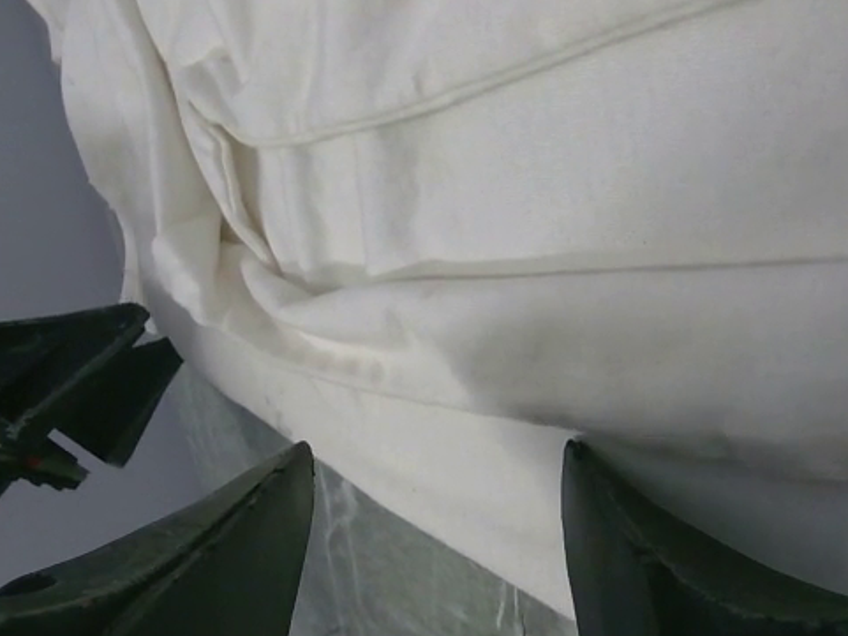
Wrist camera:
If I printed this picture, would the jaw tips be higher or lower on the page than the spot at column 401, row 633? Higher
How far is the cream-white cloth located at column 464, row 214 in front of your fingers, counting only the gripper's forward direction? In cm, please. Approximately 3.8 cm
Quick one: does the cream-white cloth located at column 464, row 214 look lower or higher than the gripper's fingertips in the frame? Higher
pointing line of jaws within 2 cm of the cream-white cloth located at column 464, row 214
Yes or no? No
